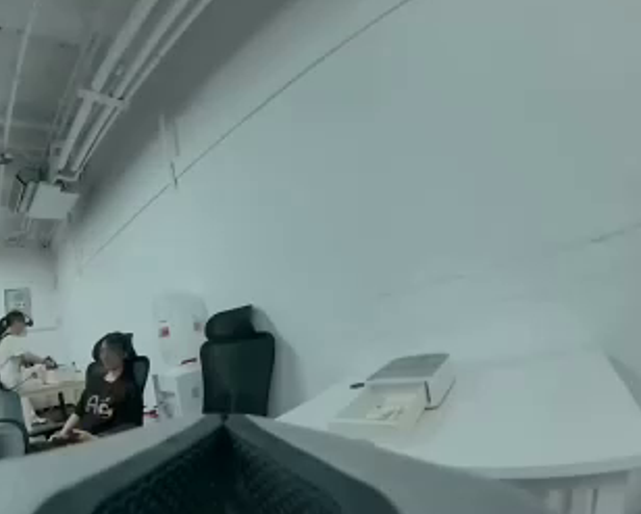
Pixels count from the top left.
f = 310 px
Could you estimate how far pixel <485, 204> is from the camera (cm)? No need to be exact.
Looks like 104 cm.
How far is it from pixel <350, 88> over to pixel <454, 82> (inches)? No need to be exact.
Close to 17 in.
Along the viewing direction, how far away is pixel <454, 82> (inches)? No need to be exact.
Its depth is about 42 in.
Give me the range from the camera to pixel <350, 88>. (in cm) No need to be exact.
Approximately 129 cm.
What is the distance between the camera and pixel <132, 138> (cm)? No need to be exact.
242 cm, roughly.
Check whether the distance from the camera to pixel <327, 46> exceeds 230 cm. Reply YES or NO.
NO
